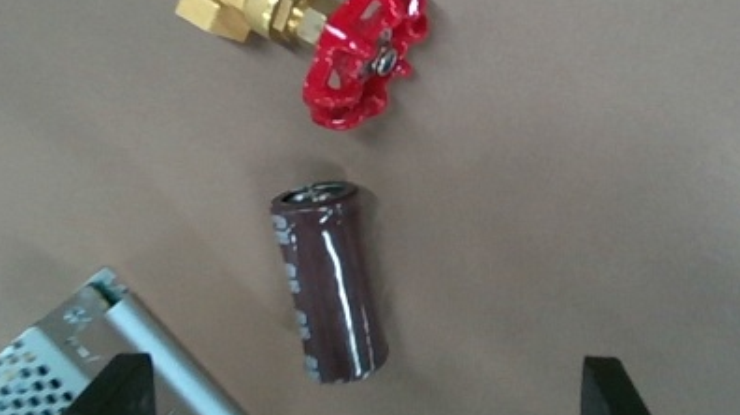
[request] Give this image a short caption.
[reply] Capacitor, valve and metal case on a brown surface
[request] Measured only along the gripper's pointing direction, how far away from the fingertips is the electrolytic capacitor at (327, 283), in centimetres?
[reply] About 6.8 centimetres.
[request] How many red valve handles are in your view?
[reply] Just one
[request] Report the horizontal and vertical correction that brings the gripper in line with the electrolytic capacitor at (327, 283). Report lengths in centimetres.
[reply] 1.7 centimetres to the left and 0.5 centimetres up, then it's aligned.
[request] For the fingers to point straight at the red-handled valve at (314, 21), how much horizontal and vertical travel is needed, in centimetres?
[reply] About 1.9 centimetres to the left and 8.7 centimetres up.
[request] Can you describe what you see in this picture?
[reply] A dark brown cylindrical capacitor lies on a plain brownish surface, with a brass valve with a red handle above it, part of a perforated metal case at the lower left, and two black gripper fingertips at the bottom edge.
